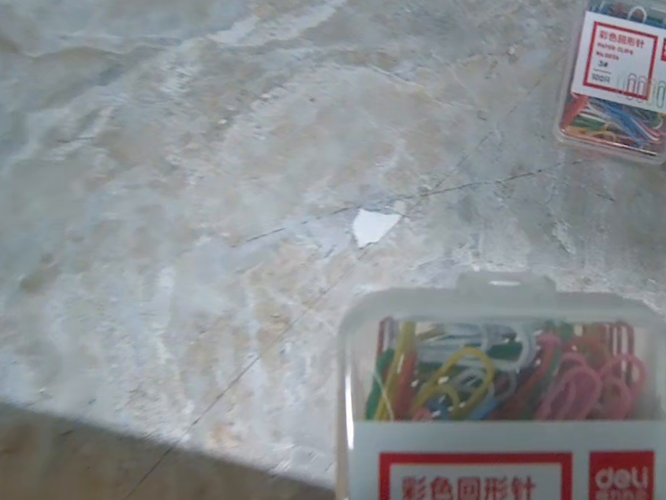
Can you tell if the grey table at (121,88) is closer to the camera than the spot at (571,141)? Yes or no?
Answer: No
